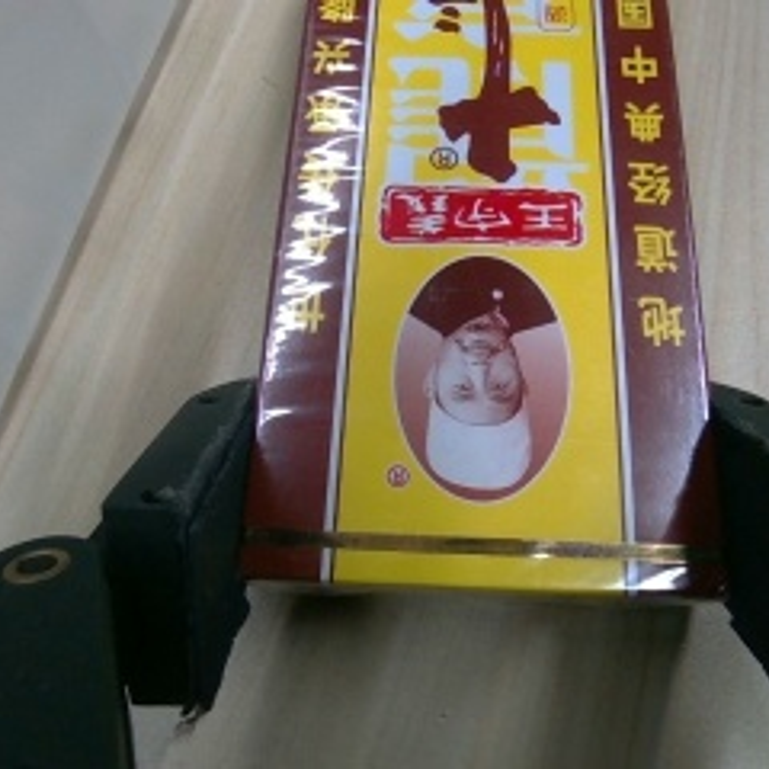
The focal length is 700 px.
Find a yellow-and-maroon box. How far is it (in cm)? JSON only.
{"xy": [482, 446], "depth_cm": 7.7}
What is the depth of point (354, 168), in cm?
8.9
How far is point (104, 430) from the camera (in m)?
0.115
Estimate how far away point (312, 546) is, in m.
0.075
